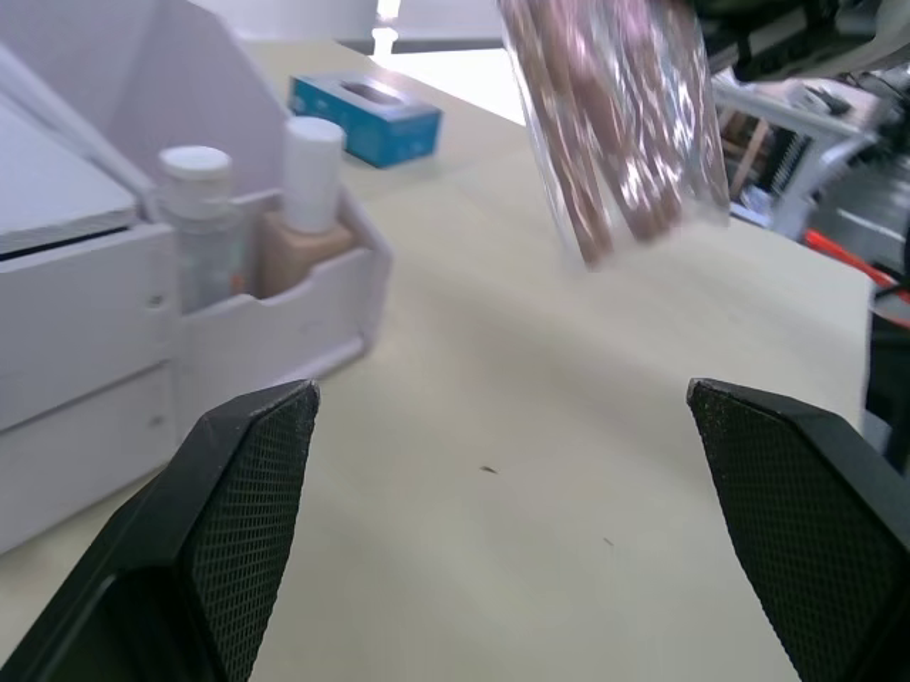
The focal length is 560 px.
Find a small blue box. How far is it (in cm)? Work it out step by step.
Location: (393, 128)
Endpoints: (292, 86), (433, 149)
Apparent size = sqrt((433 - 292)^2 + (149 - 86)^2) = 154 px
Actual size ≈ 14.2 cm
Distance = focal length * actual size / apparent size = 560 * 14.2 / 154 = 51.6 cm
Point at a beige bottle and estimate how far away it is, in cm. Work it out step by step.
Location: (304, 235)
Endpoints: (307, 117), (307, 274)
Apparent size = 274 - 117 = 157 px
Actual size ≈ 6.8 cm
Distance = focal length * actual size / apparent size = 560 * 6.8 / 157 = 24.3 cm
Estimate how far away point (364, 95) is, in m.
0.519
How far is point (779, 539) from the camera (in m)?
0.074
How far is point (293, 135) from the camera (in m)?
0.227
